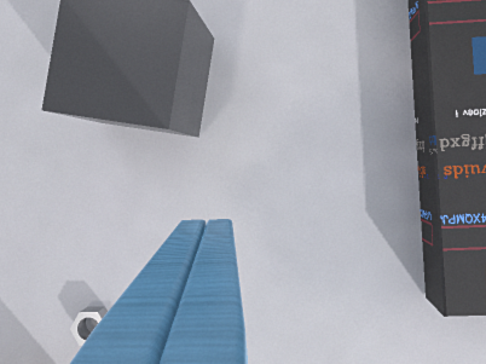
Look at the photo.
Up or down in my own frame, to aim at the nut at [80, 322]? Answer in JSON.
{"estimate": "down"}
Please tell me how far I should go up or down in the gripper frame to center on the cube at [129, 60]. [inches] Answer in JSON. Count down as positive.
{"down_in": -1.8}
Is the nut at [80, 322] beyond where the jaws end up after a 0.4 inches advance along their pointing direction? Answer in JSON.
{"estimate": true}
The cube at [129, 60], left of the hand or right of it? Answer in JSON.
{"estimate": "left"}
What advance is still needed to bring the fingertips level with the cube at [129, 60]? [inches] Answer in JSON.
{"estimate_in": 1.0}
